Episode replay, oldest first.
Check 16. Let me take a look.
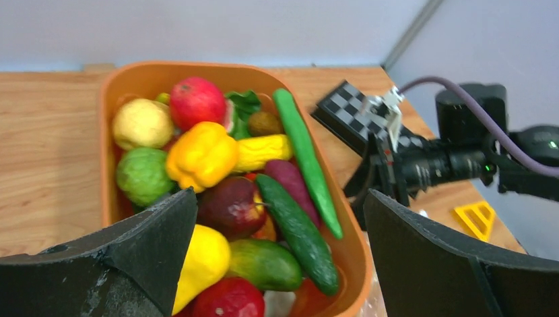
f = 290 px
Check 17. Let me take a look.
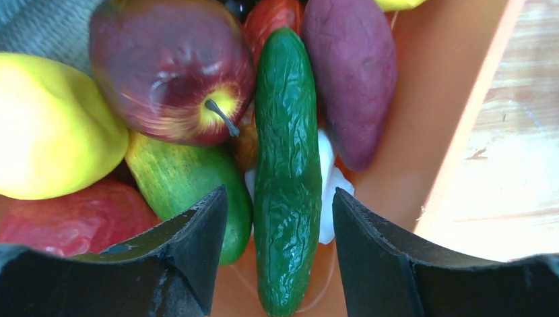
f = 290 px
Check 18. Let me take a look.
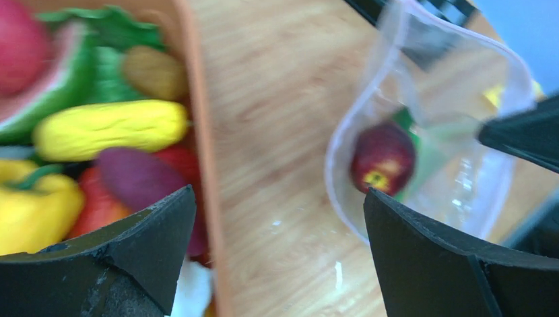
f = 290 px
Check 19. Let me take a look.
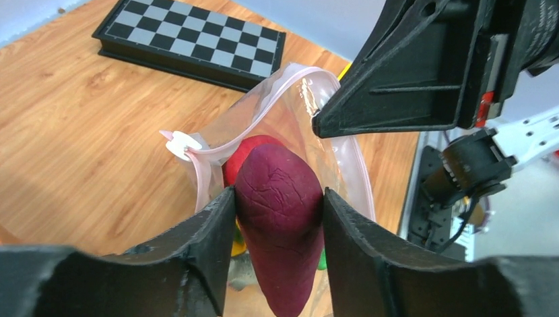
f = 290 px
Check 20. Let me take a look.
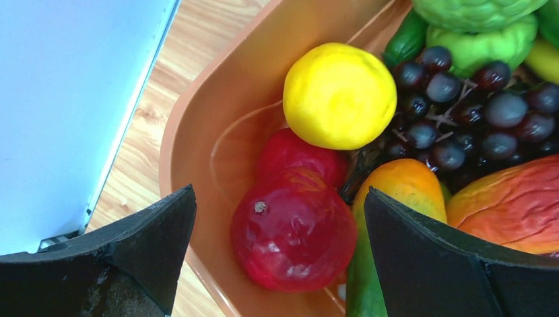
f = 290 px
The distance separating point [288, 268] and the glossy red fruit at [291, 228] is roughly 2 centimeters.
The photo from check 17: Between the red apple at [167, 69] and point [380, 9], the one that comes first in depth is the red apple at [167, 69].
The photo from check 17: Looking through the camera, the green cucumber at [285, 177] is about 15 centimeters away.
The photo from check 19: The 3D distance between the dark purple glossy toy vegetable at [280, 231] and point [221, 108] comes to 41 centimeters.
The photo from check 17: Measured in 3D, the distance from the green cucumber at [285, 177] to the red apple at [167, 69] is 8 centimeters.
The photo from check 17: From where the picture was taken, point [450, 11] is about 15 centimeters away.
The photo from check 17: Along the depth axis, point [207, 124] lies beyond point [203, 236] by 4 centimeters.
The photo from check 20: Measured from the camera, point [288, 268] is 15 centimeters away.
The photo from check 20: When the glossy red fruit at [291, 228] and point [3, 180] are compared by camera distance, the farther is point [3, 180].
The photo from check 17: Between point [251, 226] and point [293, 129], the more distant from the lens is point [251, 226].
